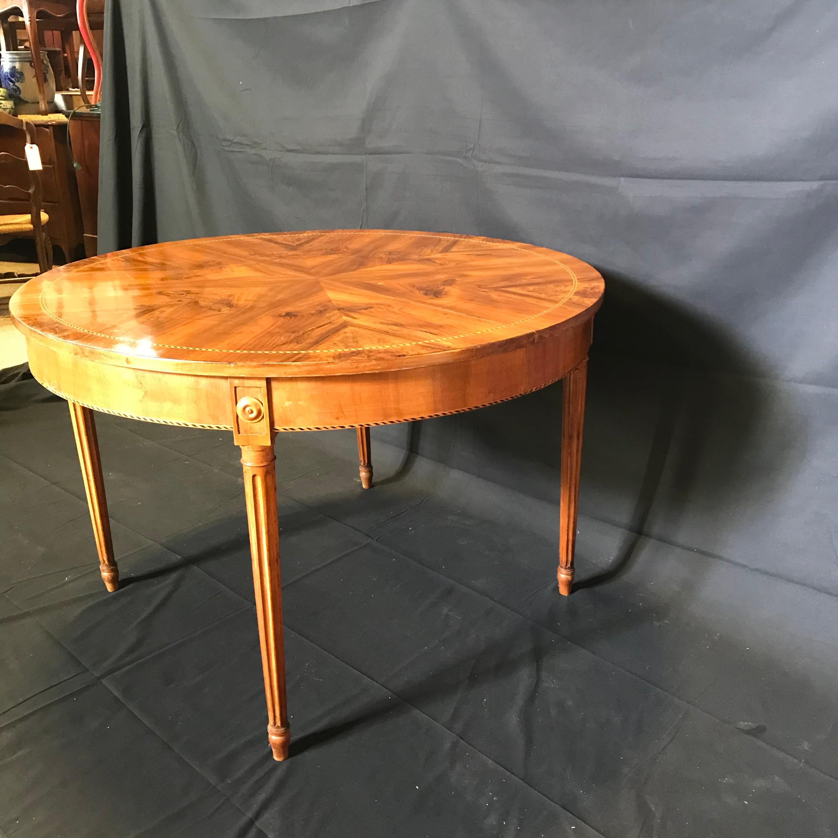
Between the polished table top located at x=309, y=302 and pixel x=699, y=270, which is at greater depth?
pixel x=699, y=270

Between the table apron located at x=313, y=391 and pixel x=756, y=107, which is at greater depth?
pixel x=756, y=107

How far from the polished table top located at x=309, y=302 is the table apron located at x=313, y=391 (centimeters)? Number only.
37.6

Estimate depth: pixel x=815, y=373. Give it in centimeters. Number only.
276.6

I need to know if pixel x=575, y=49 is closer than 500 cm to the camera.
Yes.

